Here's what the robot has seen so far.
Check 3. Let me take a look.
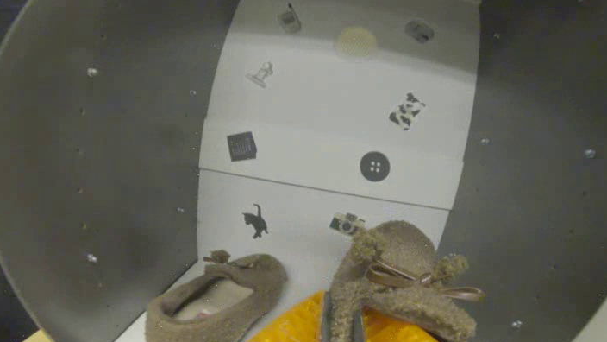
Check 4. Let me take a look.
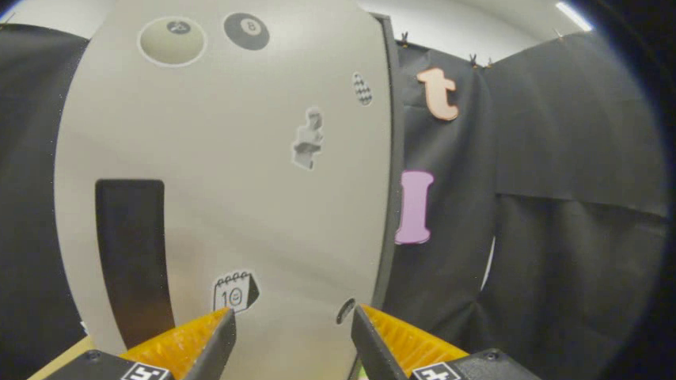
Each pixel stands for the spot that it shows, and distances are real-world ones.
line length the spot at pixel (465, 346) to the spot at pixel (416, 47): 157cm
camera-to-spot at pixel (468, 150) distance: 94cm
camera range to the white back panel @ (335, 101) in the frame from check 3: 35cm
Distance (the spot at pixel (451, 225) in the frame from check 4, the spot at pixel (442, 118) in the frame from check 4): 48cm
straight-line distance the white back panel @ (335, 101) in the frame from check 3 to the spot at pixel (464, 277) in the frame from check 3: 30cm
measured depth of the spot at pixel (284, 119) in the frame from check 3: 36cm
